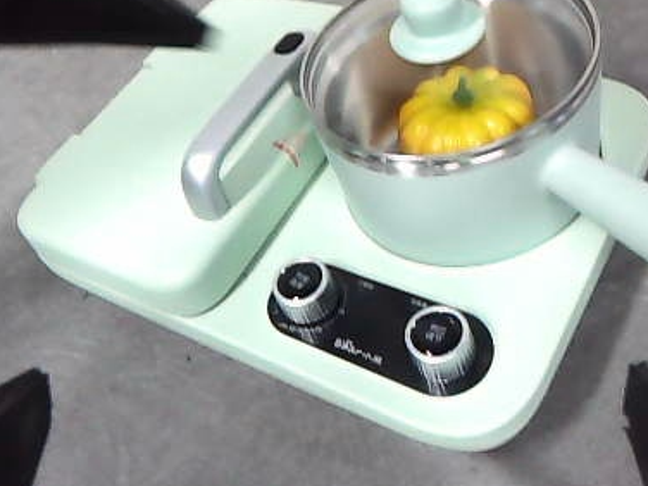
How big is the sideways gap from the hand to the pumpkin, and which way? Right by 7.0 centimeters
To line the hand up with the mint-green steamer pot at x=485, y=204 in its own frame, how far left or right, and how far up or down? Right by 7.4 centimeters and down by 6.7 centimeters
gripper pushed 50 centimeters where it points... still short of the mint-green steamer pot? No
